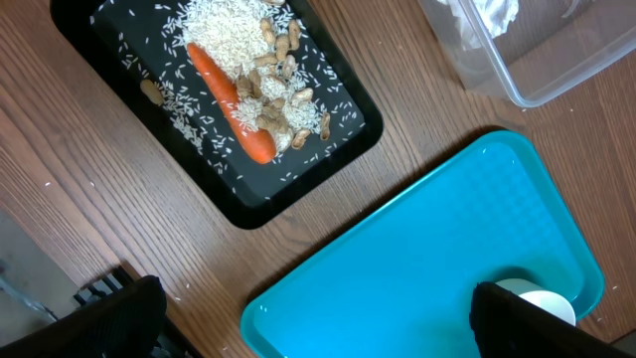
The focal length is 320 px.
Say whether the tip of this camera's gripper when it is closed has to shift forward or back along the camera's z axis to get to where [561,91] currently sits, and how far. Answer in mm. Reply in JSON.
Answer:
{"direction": "forward", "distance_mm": 161}

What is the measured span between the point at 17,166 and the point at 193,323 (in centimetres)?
26.1

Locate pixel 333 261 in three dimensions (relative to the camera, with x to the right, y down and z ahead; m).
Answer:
(0.017, 0.099, 0.396)

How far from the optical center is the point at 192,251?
379 millimetres

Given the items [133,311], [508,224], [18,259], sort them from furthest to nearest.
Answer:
[18,259] → [508,224] → [133,311]

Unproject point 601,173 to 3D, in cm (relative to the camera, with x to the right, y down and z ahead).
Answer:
(35.1, -0.8, 39.6)

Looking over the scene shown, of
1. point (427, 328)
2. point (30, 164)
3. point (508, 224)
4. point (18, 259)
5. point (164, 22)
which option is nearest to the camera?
point (164, 22)

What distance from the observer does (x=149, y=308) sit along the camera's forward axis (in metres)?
0.09

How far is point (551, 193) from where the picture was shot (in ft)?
1.25

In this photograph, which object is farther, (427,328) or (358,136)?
(427,328)

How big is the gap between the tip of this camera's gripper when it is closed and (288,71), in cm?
27.6

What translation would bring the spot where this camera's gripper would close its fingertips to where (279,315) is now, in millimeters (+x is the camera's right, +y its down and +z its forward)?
(-50, 140, 317)

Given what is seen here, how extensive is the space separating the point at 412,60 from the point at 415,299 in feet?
0.97

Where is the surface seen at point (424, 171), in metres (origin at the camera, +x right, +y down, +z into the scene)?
(0.123, -0.010, 0.376)

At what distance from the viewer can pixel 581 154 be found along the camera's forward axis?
1.270 ft

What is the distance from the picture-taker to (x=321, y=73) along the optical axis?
1.097 feet

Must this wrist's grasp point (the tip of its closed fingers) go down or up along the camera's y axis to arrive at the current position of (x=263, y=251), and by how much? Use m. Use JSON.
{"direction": "down", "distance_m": 0.051}

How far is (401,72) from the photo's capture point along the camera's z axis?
34.4cm

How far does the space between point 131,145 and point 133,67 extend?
0.264 feet

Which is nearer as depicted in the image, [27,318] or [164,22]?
[164,22]

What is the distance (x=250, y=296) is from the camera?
15.86 inches

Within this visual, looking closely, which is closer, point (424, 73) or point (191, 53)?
point (191, 53)

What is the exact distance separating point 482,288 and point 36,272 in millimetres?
1649

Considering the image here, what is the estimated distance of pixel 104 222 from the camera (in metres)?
0.36

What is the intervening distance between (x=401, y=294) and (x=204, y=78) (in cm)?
34.7

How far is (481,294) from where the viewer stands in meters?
0.09

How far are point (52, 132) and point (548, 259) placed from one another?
0.60 meters
